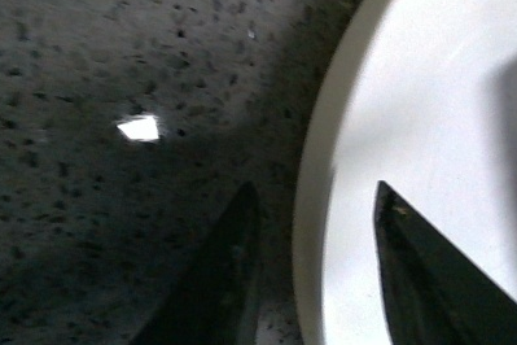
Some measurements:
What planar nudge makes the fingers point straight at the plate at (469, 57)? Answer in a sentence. For a straight-on approach to the plate, shift the end effector 4.7 cm right and 0.8 cm up.
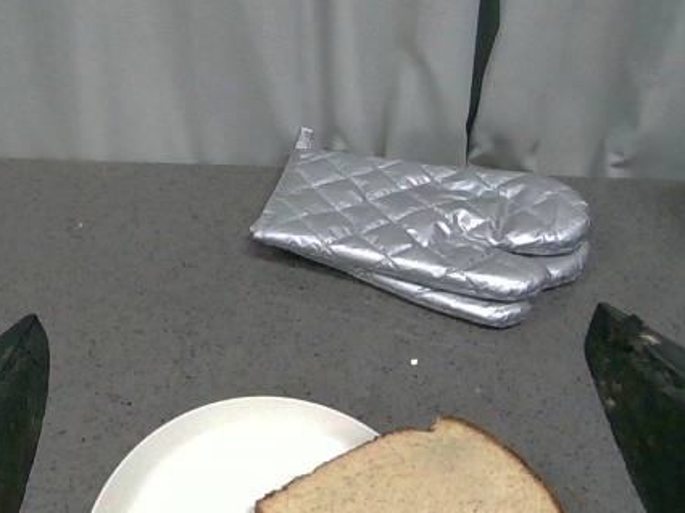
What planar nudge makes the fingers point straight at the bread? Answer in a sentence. For a straight-on approach to the bread, shift the end effector 8.5 cm right and 22.4 cm down.
